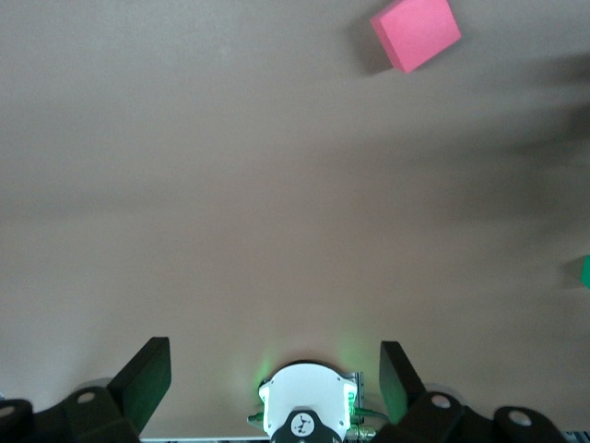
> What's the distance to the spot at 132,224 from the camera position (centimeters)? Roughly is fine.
That's 52 cm.
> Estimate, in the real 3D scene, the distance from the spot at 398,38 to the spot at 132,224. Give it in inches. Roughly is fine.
About 17 in.
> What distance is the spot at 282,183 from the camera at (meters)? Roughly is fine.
About 0.48 m from the camera.
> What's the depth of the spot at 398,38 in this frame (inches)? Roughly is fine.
That's 14 in.
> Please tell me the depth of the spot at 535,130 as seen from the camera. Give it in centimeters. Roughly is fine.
Somewhere near 44 cm.
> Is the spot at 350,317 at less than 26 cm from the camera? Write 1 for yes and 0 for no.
0
